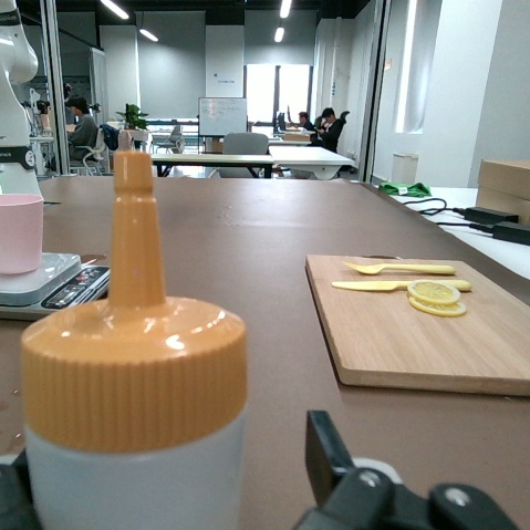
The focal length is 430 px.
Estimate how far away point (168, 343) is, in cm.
8.8
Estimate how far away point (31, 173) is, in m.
1.038
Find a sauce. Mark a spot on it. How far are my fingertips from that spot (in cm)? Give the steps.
Where the fingertips would meet: at (198, 422), depth ≈ 16.4 cm
Sauce: at (133, 432), depth ≈ 8.3 cm
Ahead = object depth - fingertip depth = 8.3 - 16.4 = -8.1 cm
Right of the fingertips ≈ -0.7 cm
Down from the fingertips ≈ -2.7 cm
Distance = √(ahead² + right² + down²) = √((-8.1)² + (-0.7)² + (-2.7)²) = 8.6 cm
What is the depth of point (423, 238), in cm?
83.6
